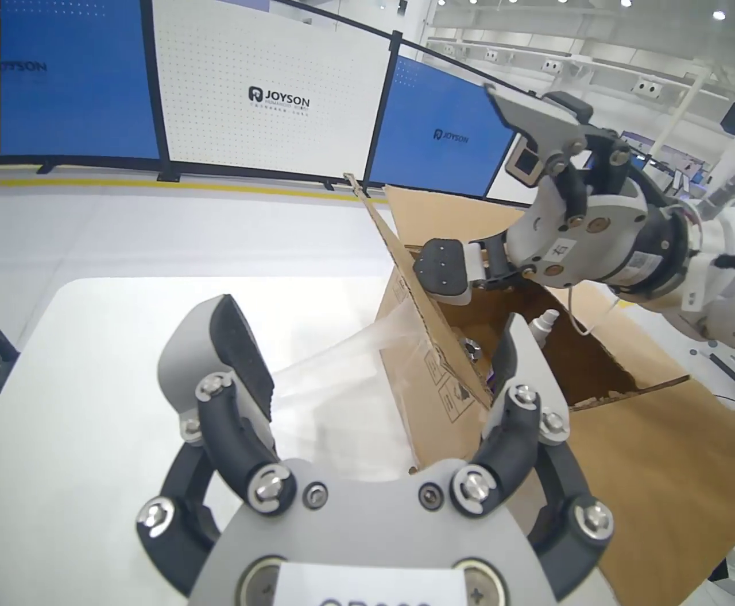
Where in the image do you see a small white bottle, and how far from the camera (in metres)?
(544, 319), 0.355 metres

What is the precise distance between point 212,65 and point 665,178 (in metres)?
6.01

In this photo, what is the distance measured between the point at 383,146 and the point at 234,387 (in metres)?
2.60

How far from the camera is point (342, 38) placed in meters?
1.70

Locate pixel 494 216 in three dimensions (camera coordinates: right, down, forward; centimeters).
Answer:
(20.2, -14.7, 46.1)

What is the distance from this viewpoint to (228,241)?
5.001ft

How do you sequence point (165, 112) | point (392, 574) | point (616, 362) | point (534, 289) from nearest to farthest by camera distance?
point (392, 574), point (616, 362), point (534, 289), point (165, 112)

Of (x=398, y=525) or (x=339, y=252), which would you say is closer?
(x=398, y=525)

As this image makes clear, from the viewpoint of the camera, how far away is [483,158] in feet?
8.92

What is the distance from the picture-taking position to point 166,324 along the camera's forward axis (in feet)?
1.20

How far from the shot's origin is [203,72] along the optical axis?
1.56 m

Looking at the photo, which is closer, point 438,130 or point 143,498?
point 143,498

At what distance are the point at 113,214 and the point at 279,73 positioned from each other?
52.40 inches

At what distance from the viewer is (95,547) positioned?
19.6 centimetres

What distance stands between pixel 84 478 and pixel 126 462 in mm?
34

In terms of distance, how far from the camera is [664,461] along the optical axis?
0.637ft

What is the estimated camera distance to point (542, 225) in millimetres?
164

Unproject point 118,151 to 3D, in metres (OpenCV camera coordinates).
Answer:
(-1.659, -0.977, 1.649)
